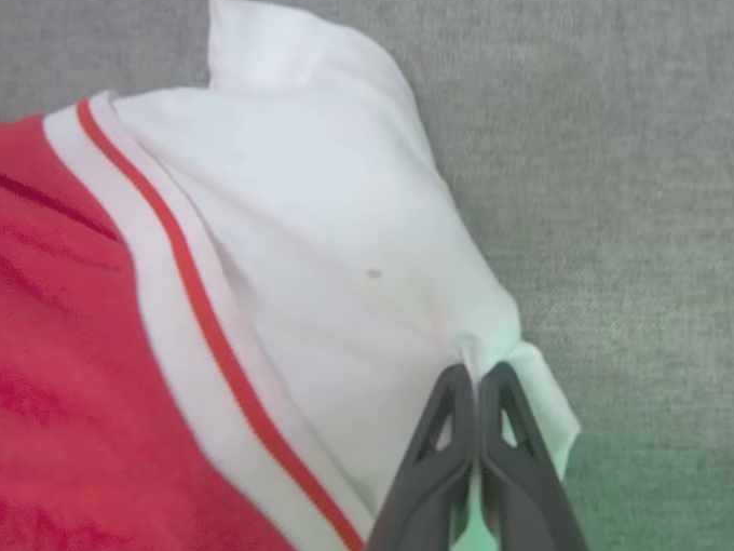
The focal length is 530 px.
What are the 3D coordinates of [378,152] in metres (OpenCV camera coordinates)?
(0.003, -0.026, 0.118)

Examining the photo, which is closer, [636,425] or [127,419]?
[636,425]

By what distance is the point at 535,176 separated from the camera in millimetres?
117

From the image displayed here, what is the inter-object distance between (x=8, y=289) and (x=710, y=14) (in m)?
0.180

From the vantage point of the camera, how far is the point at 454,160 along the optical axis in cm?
12.2

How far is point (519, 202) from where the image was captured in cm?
11.6

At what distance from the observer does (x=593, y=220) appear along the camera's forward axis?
0.366 feet

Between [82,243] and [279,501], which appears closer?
[279,501]

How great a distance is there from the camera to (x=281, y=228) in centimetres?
12.2

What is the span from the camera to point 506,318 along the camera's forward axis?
0.106m

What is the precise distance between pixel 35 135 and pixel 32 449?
0.073m

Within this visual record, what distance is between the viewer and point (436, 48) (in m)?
0.130

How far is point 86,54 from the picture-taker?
0.153 meters

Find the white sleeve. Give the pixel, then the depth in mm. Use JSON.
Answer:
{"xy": [314, 220], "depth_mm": 120}

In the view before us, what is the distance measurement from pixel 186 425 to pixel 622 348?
0.095 m

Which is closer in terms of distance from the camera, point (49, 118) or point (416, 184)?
point (416, 184)

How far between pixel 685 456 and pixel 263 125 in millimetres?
116

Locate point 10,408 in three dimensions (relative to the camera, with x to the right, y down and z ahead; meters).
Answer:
(-0.081, 0.031, 0.135)
